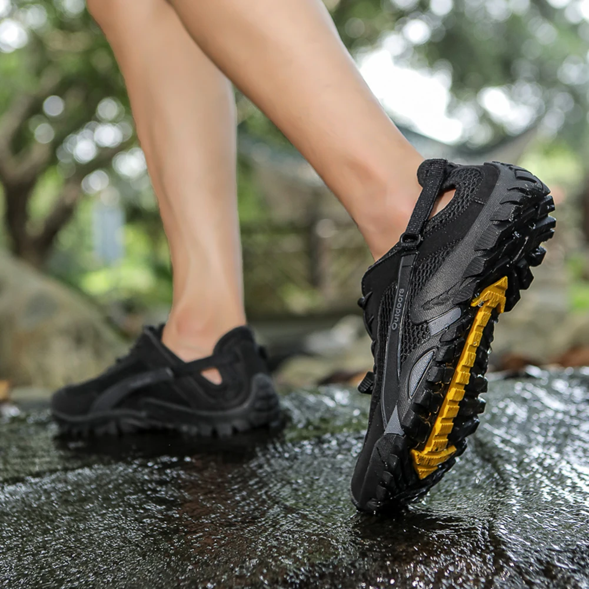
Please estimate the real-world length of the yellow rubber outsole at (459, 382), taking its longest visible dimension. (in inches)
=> roughly 6.0 inches
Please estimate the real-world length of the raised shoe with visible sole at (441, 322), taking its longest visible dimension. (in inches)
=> roughly 10.3 inches
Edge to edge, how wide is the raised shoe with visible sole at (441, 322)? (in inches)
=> roughly 3.8 inches
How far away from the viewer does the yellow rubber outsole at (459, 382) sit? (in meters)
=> roughly 0.722 meters
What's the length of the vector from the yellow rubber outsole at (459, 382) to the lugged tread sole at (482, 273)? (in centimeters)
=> roughly 7.7 centimeters
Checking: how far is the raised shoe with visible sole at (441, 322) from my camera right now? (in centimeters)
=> roughly 72.5 centimeters
